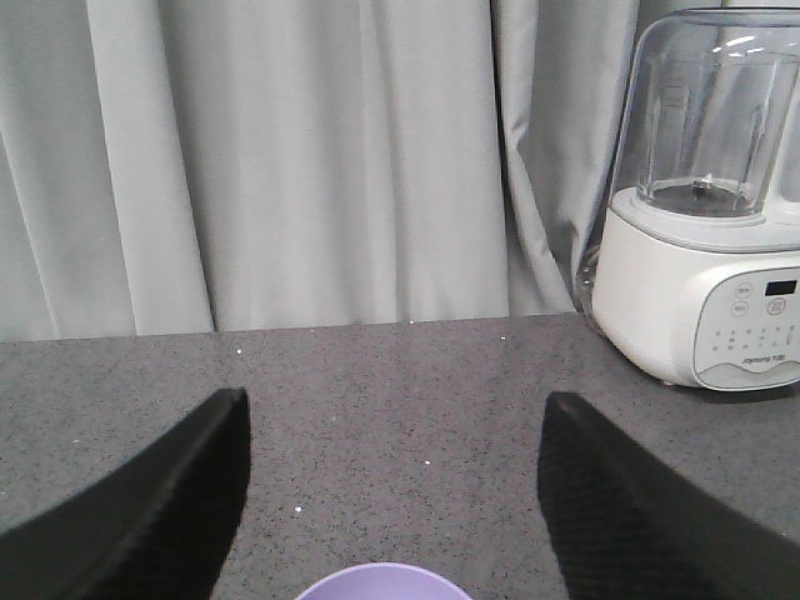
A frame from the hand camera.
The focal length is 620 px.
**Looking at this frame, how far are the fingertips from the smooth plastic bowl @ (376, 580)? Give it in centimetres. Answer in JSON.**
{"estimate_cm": 32.1}

